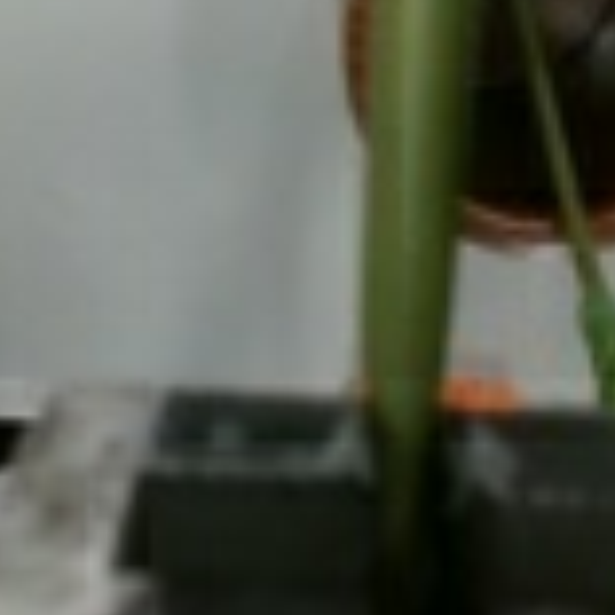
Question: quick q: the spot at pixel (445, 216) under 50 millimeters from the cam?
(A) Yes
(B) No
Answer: (B) No

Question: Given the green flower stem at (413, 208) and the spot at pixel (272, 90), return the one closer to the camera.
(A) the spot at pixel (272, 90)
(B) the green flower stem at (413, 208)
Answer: (B) the green flower stem at (413, 208)

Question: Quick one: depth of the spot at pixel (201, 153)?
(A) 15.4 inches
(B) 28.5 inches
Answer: (A) 15.4 inches

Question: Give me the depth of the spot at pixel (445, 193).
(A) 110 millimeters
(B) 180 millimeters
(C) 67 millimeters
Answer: (C) 67 millimeters

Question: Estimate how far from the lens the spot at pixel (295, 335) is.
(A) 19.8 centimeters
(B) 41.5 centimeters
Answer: (B) 41.5 centimeters

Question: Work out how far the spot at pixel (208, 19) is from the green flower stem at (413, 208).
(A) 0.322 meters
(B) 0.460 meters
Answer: (A) 0.322 meters

